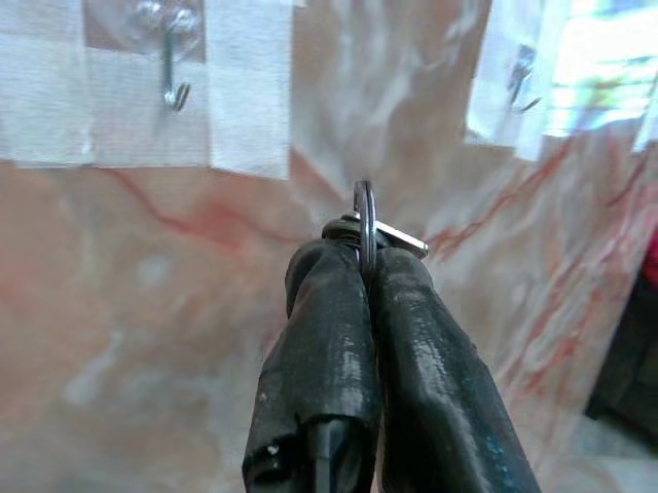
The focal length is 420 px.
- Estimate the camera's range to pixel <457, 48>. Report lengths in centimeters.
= 19.7
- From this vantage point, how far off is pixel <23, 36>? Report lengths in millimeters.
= 105
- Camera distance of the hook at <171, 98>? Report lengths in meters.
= 0.129
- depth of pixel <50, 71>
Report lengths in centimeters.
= 11.0
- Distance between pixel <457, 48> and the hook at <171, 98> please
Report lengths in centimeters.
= 13.8
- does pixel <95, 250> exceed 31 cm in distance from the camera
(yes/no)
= No.
